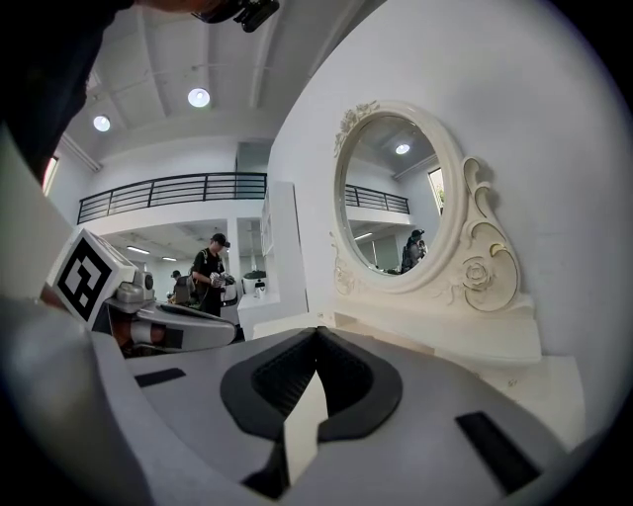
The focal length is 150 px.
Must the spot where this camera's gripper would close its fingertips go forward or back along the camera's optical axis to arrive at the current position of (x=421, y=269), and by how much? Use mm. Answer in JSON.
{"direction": "forward", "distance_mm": 213}

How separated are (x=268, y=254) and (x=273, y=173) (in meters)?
1.67

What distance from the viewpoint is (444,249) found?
266 mm

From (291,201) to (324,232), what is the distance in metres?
0.71

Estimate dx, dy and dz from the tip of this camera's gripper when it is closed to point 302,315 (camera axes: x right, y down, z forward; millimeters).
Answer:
(-74, 271, 640)

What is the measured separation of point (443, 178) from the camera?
9.70 inches

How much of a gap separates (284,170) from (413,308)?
1965 millimetres

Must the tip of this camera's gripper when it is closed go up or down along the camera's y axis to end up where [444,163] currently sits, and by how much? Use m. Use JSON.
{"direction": "up", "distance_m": 0.248}

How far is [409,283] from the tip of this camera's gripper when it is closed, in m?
0.35

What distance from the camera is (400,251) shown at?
42.0 cm

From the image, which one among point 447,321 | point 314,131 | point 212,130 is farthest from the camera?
point 212,130

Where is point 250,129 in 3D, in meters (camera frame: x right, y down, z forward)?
(-1.746, -3.233, 3.051)

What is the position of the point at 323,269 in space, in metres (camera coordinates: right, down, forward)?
(0.038, 0.097, 0.921)

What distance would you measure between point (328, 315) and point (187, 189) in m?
4.02

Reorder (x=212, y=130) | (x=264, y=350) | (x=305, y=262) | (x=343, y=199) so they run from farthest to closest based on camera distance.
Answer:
(x=212, y=130) → (x=305, y=262) → (x=343, y=199) → (x=264, y=350)

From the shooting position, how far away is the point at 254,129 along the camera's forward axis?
121.10 inches

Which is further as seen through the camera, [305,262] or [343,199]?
[305,262]

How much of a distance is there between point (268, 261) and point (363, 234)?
1.47 m

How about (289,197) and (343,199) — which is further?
(289,197)

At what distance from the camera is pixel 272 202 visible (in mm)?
1304

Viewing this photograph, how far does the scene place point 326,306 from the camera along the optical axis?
580mm

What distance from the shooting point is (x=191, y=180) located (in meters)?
2.72

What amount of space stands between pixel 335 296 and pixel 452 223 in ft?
1.86

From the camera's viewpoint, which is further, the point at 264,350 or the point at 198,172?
the point at 198,172

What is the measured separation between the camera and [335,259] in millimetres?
699

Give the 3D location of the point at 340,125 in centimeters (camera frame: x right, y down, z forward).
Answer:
(9.5, -53.4, 50.4)

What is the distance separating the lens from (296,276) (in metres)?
1.30
